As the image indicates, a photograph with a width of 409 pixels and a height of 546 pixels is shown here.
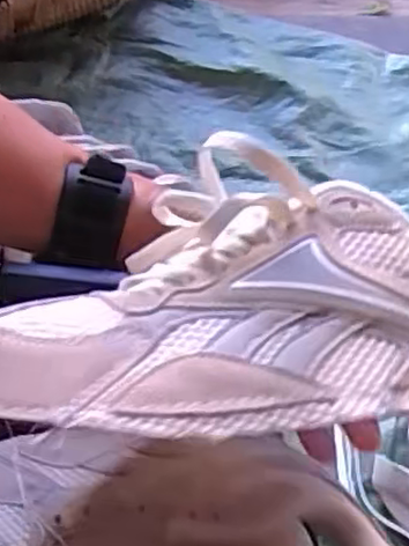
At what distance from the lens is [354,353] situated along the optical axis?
0.285 metres

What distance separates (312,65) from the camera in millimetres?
1151

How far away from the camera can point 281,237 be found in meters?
0.310

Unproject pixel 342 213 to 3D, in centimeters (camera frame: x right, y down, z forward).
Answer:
(5.6, -2.4, 31.7)

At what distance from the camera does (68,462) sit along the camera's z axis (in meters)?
0.387

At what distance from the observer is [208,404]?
0.850 feet

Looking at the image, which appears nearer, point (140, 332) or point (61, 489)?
point (140, 332)

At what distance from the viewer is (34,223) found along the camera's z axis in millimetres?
405

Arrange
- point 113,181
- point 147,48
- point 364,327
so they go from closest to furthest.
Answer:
point 364,327 → point 113,181 → point 147,48

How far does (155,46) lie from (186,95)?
100 millimetres

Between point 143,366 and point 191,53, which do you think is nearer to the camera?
point 143,366

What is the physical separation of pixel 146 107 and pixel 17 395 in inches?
34.77

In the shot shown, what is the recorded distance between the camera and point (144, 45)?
1.129 metres

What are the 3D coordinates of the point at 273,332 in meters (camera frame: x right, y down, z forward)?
(0.024, 0.021, 0.281)

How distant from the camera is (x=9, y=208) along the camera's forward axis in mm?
398

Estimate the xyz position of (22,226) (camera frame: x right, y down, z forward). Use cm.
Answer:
(-9.6, -2.5, 40.6)

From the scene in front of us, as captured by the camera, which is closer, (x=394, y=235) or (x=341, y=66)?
(x=394, y=235)

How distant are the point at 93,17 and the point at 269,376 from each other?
0.968 metres

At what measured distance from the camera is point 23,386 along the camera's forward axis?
0.826 feet

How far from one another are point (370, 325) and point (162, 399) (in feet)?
0.278

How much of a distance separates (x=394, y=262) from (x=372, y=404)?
0.063 meters

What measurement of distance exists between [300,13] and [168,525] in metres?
1.074

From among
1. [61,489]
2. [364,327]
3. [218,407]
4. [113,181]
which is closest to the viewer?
[218,407]
